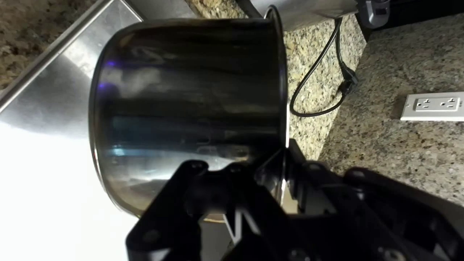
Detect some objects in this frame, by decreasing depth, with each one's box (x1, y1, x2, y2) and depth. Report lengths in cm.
1. black power cord: [290, 18, 358, 117], 67.1 cm
2. white electrical outlet: [401, 92, 464, 121], 51.1 cm
3. stainless steel sink: [0, 0, 194, 261], 42.3 cm

